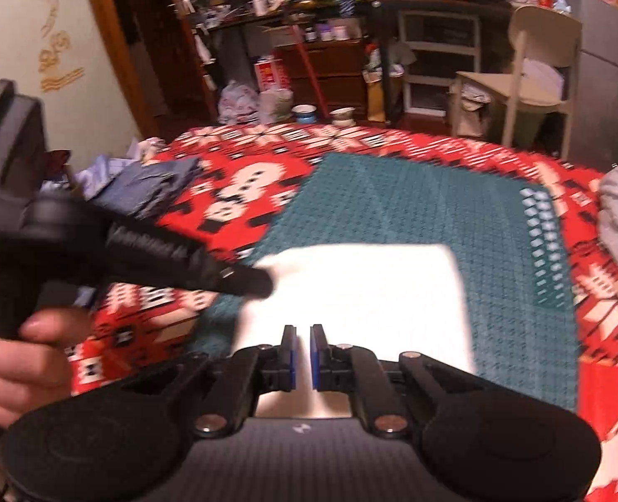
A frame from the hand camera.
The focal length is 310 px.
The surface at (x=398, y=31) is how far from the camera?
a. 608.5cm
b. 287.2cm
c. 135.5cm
c. 135.5cm
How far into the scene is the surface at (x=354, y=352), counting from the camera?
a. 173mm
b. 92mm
b. 92mm
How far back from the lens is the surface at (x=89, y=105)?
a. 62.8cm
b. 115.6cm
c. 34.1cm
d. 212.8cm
b. 115.6cm
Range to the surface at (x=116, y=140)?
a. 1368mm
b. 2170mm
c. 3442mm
a. 1368mm
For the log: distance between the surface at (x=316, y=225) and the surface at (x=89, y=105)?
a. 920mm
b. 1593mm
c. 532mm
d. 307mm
b. 1593mm
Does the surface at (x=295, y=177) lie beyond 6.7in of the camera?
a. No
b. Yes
b. Yes
